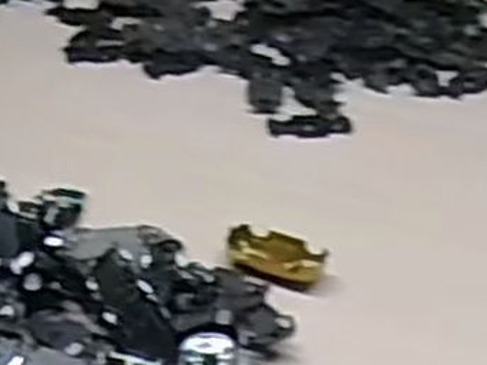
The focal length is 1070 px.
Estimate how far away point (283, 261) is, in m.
0.661
